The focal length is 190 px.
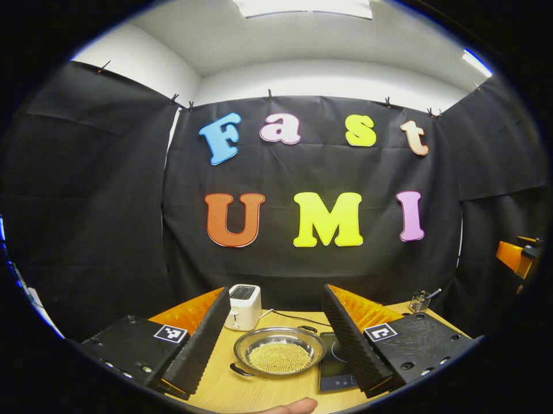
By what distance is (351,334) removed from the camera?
64 mm

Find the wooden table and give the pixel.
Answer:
(252, 390)

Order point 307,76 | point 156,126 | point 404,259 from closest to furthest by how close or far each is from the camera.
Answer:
point 404,259 → point 156,126 → point 307,76

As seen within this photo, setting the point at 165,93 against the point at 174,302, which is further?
the point at 165,93

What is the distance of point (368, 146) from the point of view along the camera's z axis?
0.90m

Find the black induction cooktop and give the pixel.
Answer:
[333,368]

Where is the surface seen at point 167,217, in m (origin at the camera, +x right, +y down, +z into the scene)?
(-0.592, 0.063, 0.873)

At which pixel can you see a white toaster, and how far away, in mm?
(242, 306), 518 mm

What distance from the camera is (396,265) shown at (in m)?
0.74

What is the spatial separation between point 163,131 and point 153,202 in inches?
20.64

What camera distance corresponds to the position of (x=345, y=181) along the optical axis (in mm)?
889

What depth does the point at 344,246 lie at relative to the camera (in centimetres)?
82.3

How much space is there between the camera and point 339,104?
945 millimetres

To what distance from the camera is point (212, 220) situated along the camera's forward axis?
87.4 centimetres

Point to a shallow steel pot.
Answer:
[279, 351]

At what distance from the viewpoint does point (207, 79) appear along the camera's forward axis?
4.467 ft

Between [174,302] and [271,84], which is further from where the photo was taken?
[271,84]

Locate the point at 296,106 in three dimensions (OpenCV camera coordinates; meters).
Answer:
(0.117, -0.696, 0.965)

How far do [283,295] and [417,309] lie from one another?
64.0 centimetres

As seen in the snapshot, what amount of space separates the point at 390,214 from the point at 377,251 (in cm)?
22.4

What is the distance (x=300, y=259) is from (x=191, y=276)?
582 millimetres
